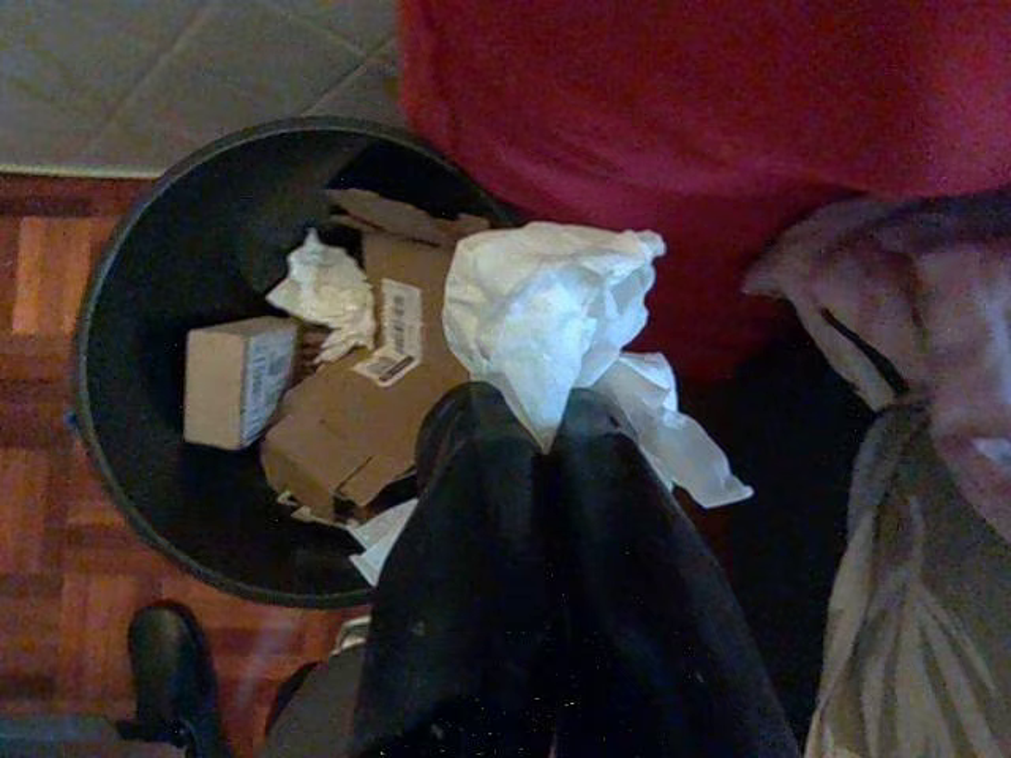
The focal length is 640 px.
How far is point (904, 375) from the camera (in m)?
0.304
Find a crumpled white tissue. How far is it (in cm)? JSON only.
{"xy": [545, 308], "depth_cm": 8.0}
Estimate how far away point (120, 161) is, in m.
0.631
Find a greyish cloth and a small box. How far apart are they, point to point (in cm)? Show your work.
Greyish cloth: pixel (910, 472), depth: about 35.2 cm
Small box: pixel (236, 381), depth: about 46.1 cm
Difference across the image: about 42.5 cm
Depth difference = 46.1 - 35.2 = 10.9 cm
Straight-line distance = sqrt(difference across the image^2 + depth difference^2) = sqrt(42.5^2 + 10.9^2) = 43.9 cm
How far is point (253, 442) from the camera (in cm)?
49.9
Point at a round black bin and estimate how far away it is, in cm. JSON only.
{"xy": [120, 300], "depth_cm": 39.5}
